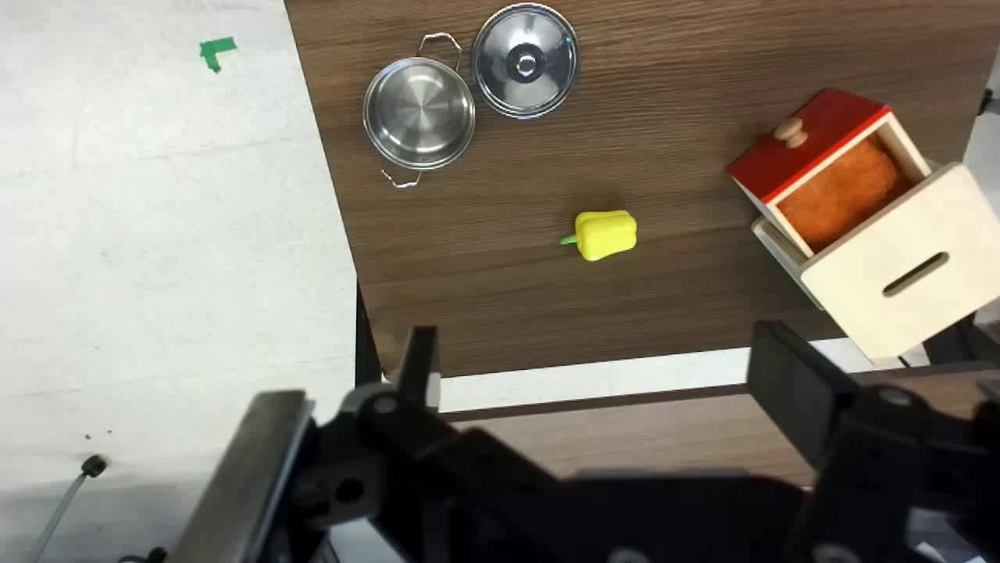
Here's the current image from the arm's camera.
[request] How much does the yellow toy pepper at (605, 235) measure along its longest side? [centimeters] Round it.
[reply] 8 cm
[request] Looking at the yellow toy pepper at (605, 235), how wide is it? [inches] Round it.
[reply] 2 in
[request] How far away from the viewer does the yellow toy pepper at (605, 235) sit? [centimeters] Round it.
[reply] 57 cm
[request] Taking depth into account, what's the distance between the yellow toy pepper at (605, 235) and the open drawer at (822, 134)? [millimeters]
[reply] 205 mm
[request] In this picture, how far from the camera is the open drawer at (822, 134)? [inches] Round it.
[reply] 19 in
